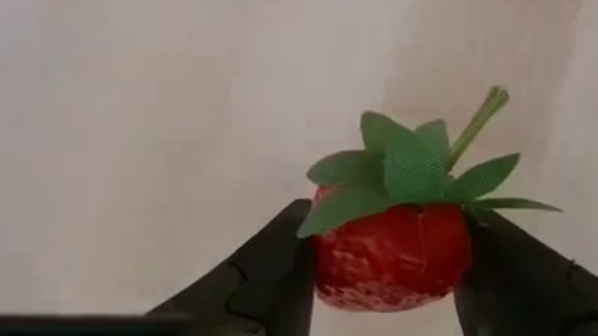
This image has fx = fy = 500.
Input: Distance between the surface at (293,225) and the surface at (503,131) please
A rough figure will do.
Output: 7 centimeters.
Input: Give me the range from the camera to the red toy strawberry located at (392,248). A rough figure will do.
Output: 9 centimeters.
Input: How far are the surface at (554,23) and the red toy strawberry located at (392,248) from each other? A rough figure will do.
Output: 9 centimeters.
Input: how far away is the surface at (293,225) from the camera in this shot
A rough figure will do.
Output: 9 centimeters.
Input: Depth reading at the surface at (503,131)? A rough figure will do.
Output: 13 centimeters.
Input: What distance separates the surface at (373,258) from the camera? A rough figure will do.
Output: 9 centimeters.
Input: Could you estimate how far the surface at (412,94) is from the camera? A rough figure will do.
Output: 14 centimeters.
